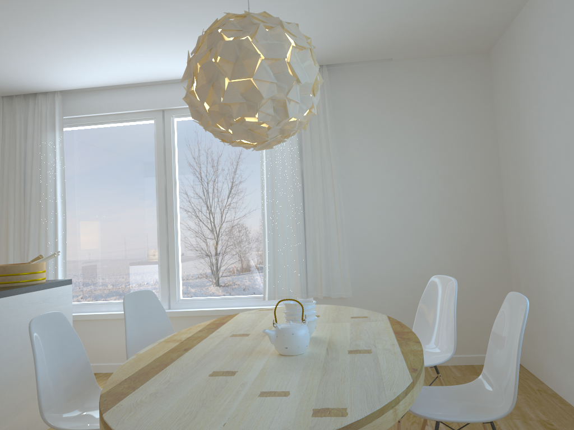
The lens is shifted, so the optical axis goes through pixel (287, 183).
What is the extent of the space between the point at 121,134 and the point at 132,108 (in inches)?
11.6

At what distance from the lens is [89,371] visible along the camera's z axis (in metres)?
2.37

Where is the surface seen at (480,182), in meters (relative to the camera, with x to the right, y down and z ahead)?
(1.69, -0.01, 4.34)

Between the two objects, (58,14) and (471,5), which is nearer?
(58,14)

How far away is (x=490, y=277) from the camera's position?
4254mm

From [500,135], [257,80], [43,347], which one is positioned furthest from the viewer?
[500,135]

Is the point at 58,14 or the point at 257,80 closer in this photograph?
the point at 257,80

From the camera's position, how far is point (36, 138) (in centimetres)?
485

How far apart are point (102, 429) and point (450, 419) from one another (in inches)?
48.7

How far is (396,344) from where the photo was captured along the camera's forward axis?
2008mm

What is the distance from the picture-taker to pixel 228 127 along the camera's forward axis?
6.89 ft

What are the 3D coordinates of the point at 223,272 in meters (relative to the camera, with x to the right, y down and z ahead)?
(-0.60, 0.84, 4.65)

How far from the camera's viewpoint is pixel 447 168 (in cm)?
438

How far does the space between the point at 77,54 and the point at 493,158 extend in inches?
141

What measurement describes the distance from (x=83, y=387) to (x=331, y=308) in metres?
1.41

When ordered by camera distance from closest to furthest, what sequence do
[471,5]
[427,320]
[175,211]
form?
[427,320] < [471,5] < [175,211]

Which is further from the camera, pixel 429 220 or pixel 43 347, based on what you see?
pixel 429 220

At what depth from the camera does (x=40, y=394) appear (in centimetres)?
200

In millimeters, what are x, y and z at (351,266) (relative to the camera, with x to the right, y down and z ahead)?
(571, 735, 4415)

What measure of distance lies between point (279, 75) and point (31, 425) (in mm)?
2734

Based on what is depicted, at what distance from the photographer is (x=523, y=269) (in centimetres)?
390

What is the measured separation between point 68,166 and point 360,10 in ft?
10.7

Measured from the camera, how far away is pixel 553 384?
3.46m
